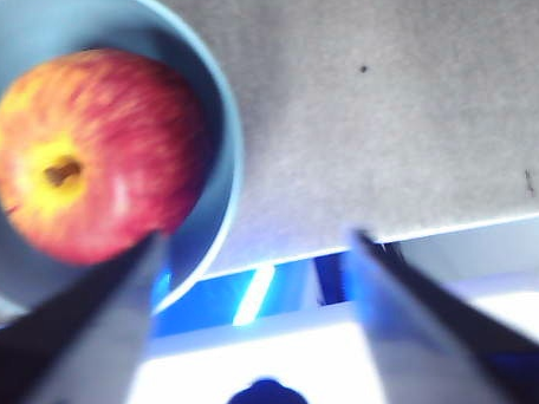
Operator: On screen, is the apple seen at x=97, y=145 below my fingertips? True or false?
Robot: false
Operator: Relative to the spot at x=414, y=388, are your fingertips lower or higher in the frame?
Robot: higher
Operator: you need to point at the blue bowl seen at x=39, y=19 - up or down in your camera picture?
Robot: up
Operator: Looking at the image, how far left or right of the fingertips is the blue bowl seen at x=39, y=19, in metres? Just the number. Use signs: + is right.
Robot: -0.08
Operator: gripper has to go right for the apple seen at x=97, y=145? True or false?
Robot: false
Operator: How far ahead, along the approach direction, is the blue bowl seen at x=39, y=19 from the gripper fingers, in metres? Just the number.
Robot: 0.09
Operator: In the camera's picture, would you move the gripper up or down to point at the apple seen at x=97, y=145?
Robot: up
